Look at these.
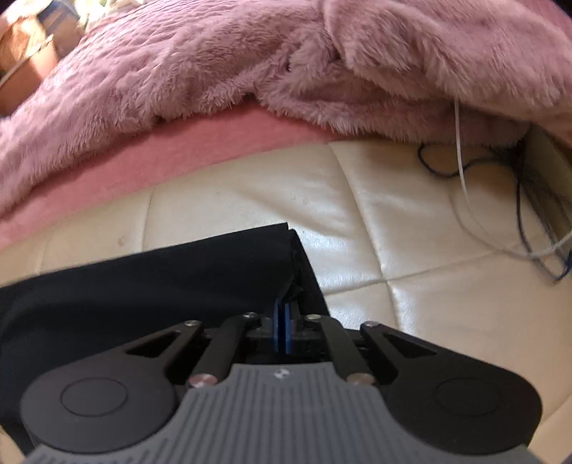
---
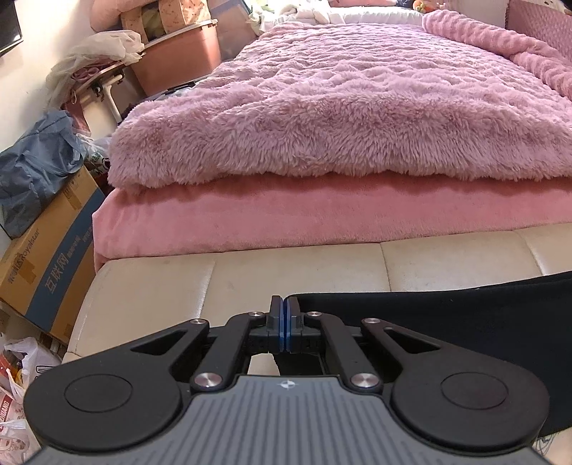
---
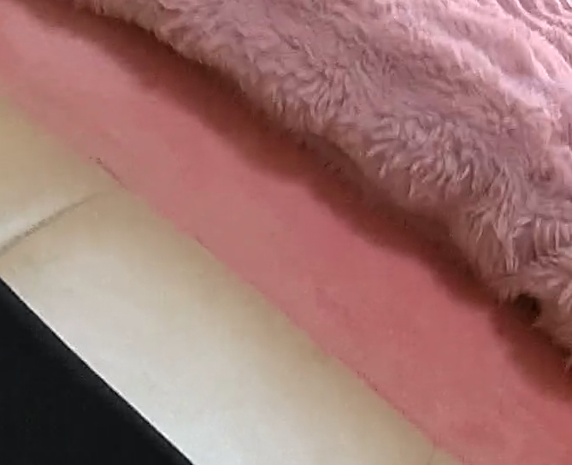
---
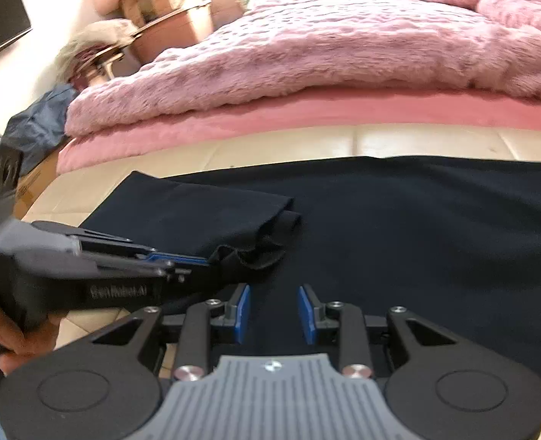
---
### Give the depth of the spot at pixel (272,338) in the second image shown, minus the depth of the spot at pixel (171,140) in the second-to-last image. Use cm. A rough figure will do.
-22 cm

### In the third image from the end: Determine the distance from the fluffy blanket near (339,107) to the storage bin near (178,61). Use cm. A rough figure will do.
About 153 cm

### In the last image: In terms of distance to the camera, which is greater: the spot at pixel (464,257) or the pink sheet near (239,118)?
The pink sheet near (239,118)

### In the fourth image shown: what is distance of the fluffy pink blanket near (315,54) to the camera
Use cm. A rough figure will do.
About 38 cm

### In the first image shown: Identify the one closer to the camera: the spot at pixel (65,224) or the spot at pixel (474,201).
The spot at pixel (474,201)

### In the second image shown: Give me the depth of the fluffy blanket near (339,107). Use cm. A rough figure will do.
About 29 cm

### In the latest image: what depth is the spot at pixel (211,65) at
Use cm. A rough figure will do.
About 44 cm

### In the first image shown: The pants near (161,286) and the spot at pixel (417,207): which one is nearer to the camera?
The pants near (161,286)

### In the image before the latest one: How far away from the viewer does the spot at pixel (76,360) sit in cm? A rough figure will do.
About 22 cm

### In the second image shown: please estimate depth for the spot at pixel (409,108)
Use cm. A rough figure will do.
About 27 cm

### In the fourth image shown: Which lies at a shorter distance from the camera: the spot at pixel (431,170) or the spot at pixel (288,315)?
The spot at pixel (288,315)

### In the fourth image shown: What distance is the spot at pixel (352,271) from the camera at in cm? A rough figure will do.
About 19 cm

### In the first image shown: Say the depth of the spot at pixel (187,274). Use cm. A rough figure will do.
About 16 cm

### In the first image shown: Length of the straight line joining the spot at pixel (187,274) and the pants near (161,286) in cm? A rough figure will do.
About 2 cm

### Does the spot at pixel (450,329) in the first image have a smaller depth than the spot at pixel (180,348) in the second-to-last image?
Yes

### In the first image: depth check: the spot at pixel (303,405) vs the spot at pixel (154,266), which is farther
The spot at pixel (154,266)

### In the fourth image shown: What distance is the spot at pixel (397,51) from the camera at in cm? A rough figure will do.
About 33 cm

